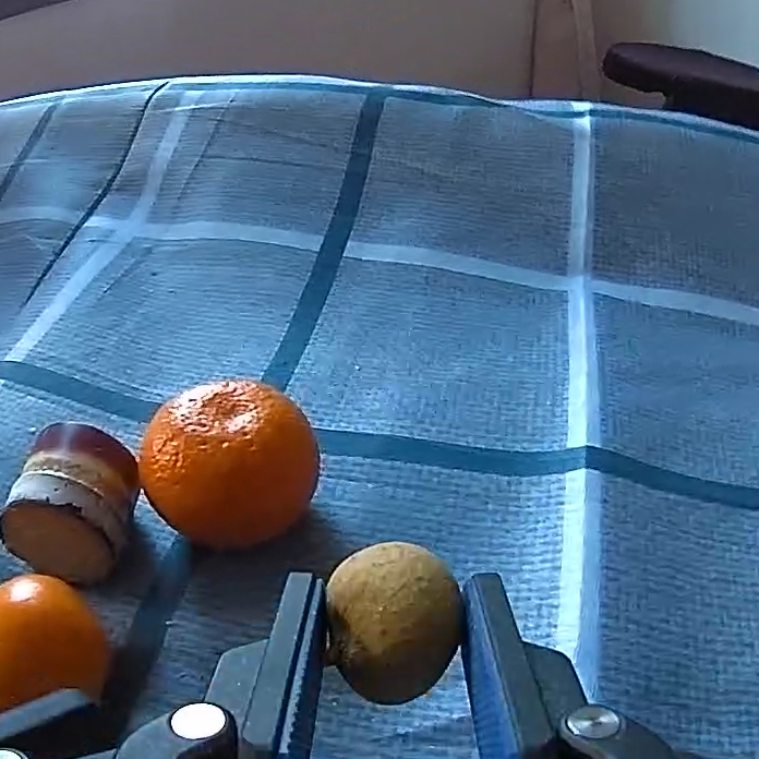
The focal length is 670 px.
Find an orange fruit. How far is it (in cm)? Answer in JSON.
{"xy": [230, 453], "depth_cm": 15.7}
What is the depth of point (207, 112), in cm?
31.4
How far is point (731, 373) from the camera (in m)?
0.228
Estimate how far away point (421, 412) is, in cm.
21.1
